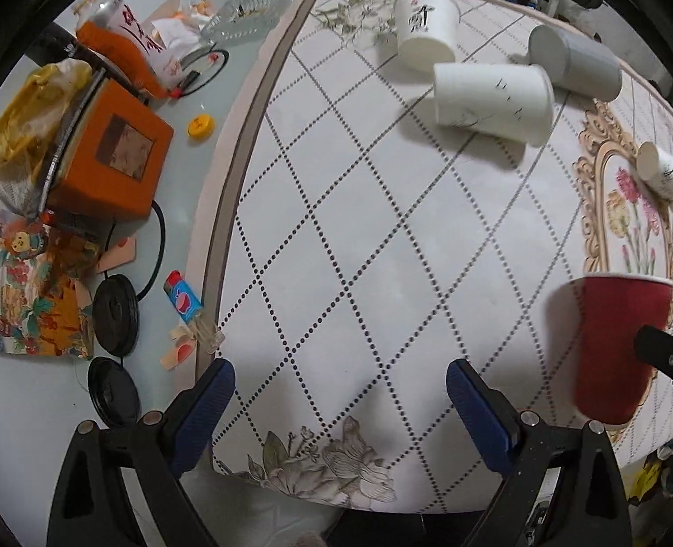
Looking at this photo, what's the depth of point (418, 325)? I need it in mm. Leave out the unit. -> 174
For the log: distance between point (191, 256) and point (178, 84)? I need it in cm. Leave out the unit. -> 25.3
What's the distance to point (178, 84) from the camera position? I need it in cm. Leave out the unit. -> 24.9
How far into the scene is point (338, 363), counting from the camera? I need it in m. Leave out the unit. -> 0.180
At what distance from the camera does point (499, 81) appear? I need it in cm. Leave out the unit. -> 12.6
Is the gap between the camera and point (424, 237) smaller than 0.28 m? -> yes
